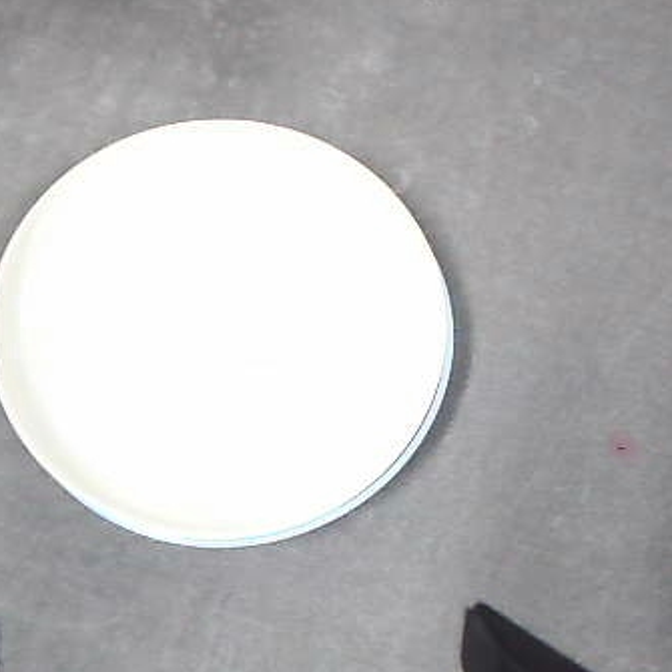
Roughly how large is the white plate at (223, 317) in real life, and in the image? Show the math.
Physical size ≈ 20.5 cm
Edge pixels: (18, 434), (419, 233)
Size in pixels = sqrt((419 - 18)^2 + (434 - 233)^2) = 449 px
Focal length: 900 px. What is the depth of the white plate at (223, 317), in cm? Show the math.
Distance from the camera = focal length * physical size / size in pixels = 900 * 20.5 / 449 = 41.1 cm
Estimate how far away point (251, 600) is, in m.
0.381
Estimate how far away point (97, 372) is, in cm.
42.2
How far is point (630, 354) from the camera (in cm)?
40.6
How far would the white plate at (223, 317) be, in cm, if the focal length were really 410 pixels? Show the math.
Distance from the camera = focal length * physical size / size in pixels = 410 * 20.5 / 449 = 18.7 cm
